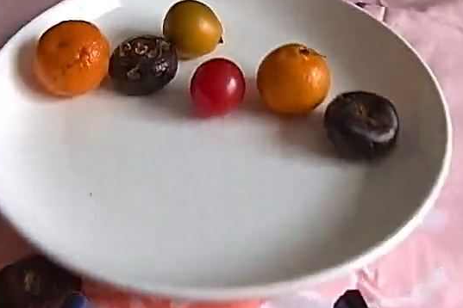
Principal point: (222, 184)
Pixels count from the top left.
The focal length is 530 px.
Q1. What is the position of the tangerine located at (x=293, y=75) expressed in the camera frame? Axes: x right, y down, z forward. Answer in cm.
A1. (4.1, -5.0, 27.8)

